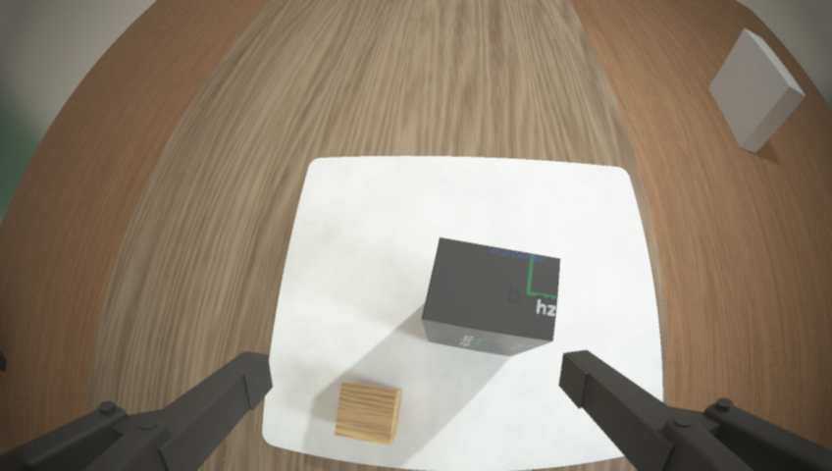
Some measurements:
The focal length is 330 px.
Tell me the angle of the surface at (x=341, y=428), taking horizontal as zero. 0 degrees.
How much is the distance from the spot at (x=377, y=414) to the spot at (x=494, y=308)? 4 inches.
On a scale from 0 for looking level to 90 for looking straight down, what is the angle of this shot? 65 degrees.
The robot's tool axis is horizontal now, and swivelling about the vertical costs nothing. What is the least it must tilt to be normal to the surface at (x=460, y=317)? 90 degrees.
